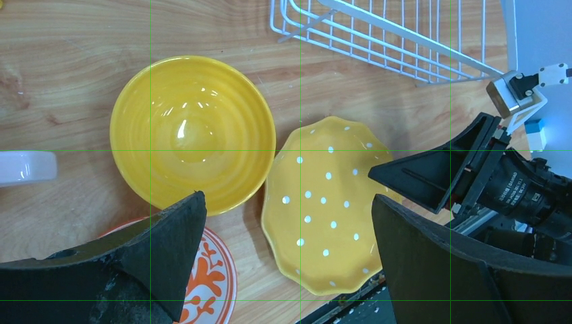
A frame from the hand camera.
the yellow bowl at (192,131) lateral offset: left by 84 millimetres
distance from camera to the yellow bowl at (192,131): 251 millimetres
